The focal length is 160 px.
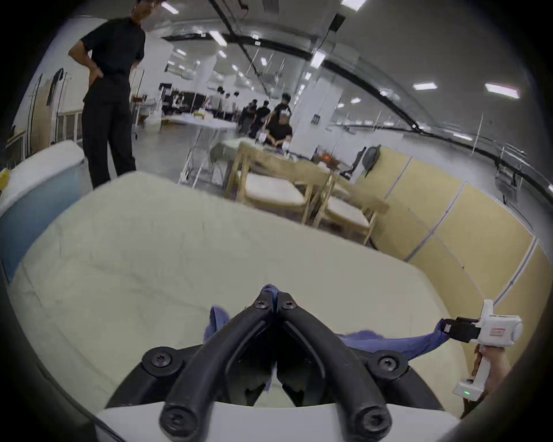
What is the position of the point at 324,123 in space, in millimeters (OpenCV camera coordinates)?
(1823, -3754, 5315)

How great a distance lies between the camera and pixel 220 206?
0.62m

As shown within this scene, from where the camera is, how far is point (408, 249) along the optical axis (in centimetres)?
138.3

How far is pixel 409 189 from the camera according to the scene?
1603 mm

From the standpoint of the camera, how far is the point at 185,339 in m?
0.22

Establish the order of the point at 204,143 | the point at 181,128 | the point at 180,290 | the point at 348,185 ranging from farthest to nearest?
1. the point at 181,128
2. the point at 204,143
3. the point at 348,185
4. the point at 180,290

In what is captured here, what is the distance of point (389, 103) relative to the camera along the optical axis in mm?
3988

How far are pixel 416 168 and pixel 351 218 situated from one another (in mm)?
1421

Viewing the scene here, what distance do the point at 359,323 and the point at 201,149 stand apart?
1.73 m

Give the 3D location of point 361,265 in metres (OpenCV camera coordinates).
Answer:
(0.372, 0.194, 0.646)

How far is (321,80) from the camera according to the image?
4351 mm

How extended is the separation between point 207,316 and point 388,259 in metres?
0.96

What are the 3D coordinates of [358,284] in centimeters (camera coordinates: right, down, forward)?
(30.6, 23.5, 53.4)

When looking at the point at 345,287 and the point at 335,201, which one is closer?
the point at 345,287

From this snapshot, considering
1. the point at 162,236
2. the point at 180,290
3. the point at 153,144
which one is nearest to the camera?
the point at 180,290

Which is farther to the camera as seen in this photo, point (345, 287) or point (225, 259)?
point (345, 287)

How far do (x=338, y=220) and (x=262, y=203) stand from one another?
626 mm

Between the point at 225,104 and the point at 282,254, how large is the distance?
707.7 centimetres

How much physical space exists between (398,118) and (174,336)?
30.402 feet

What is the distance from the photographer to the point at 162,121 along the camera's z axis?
10.427 ft

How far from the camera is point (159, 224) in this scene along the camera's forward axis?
41.9 cm

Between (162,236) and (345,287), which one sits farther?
(345,287)

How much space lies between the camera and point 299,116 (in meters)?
5.15
